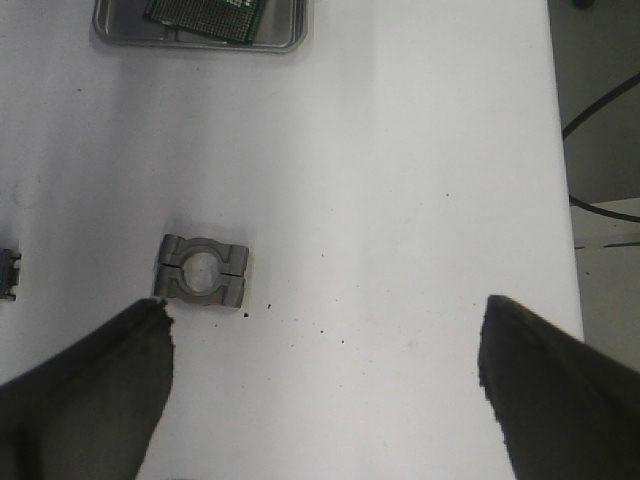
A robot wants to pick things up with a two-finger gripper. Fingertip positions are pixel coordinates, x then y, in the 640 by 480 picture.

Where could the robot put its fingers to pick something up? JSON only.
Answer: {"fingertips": [[194, 321], [212, 223]]}

